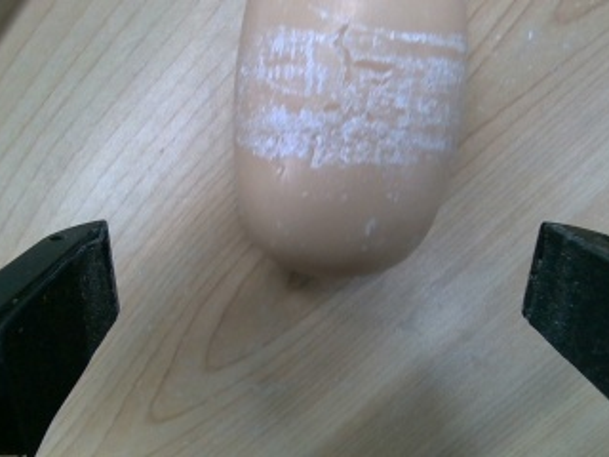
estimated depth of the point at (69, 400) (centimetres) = 14
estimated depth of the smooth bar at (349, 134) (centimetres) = 10
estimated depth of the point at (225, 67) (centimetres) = 12
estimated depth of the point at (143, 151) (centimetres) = 12
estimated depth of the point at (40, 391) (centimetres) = 6
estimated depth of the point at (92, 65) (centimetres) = 12
